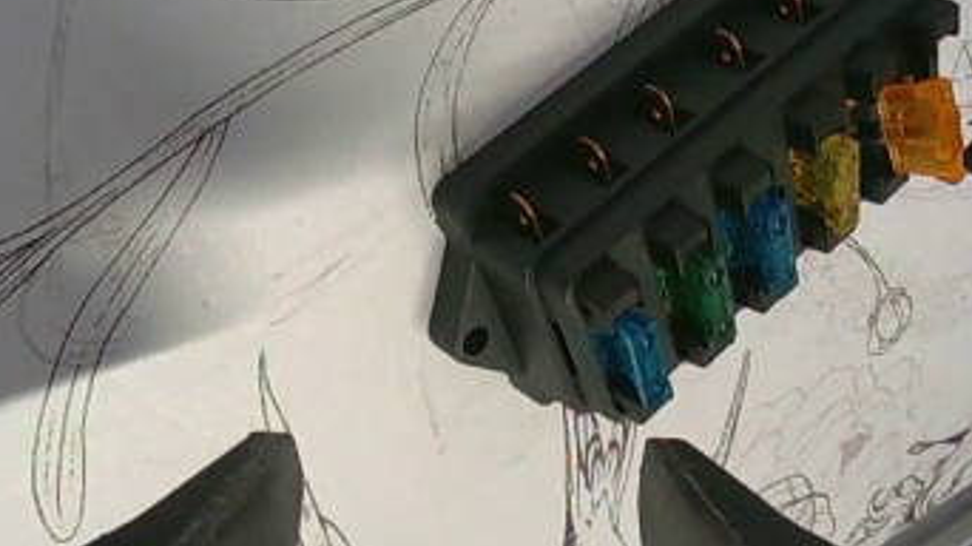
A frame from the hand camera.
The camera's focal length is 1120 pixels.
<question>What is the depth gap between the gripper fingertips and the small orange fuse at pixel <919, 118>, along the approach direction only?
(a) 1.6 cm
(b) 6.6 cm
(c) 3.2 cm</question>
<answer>b</answer>
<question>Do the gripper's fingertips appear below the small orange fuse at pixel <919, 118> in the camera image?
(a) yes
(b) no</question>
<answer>a</answer>
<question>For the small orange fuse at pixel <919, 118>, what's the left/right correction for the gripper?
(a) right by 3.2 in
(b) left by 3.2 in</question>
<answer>a</answer>
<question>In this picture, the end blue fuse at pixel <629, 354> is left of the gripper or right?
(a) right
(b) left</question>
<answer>a</answer>
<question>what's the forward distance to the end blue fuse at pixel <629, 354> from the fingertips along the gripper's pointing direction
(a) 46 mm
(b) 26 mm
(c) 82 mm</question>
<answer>b</answer>
